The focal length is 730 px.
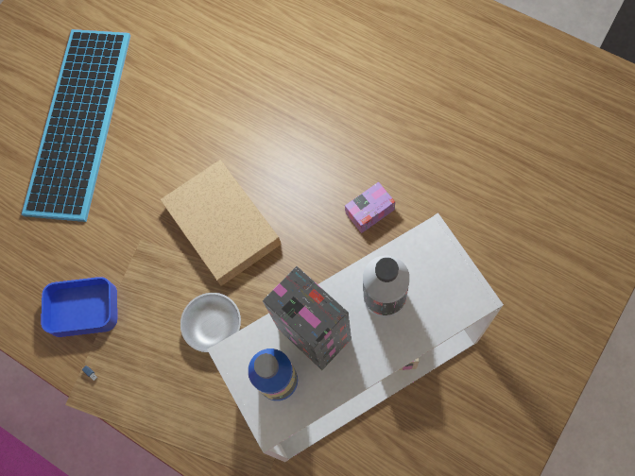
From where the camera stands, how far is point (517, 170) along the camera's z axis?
141.1cm

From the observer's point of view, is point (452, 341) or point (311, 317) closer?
point (311, 317)

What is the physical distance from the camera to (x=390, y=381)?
1.28 m

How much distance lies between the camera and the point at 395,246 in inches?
42.76

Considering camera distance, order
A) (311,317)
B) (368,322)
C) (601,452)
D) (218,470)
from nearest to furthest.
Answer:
(311,317), (368,322), (218,470), (601,452)

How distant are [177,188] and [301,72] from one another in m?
0.37

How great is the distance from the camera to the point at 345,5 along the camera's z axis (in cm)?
156.8

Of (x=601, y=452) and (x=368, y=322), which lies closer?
(x=368, y=322)

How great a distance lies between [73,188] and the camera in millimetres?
1444

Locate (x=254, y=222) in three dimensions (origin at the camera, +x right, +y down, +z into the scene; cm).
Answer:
(-11.8, -2.9, 136.6)

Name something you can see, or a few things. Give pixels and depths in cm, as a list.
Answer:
- bottle (272,374): 90.8 cm
- box (221,222): 137.0 cm
- bowl (209,320): 134.6 cm
- keyboard (77,127): 149.4 cm

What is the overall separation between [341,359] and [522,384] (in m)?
0.41

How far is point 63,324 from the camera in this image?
1.36 metres

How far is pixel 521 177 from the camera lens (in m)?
1.41

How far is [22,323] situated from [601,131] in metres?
1.18

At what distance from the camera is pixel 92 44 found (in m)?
1.56

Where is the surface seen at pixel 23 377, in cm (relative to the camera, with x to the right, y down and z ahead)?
(-88.5, 41.9, 219.1)

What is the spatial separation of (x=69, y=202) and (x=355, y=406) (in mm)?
685
